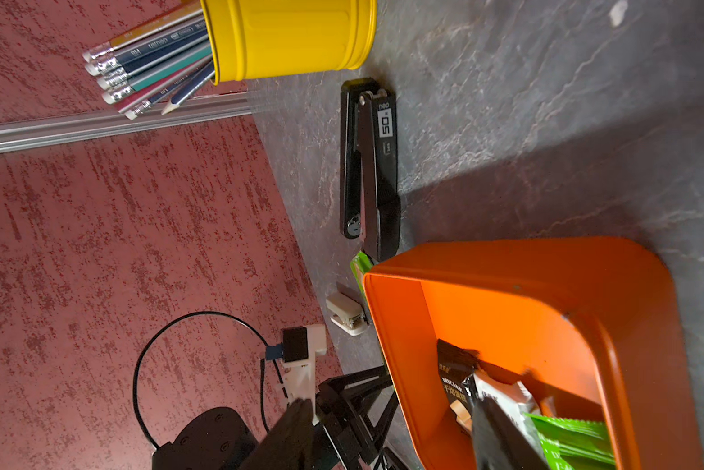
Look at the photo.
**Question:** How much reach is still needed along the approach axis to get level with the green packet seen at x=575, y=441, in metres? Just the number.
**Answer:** 0.047

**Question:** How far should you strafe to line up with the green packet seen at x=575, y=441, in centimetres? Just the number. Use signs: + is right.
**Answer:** +10.6

